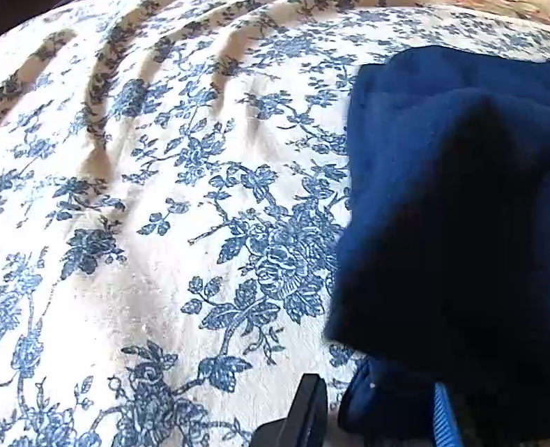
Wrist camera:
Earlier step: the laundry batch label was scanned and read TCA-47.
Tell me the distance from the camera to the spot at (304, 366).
Roughly 14 cm.

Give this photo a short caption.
Dark blue cloth over floral fabric

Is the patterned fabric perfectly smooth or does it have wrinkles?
It has wrinkles, most clearly toward the upper left.

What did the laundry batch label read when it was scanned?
TCA-47

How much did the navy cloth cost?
Can't tell from the photo.

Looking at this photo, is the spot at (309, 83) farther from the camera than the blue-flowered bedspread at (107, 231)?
Yes.

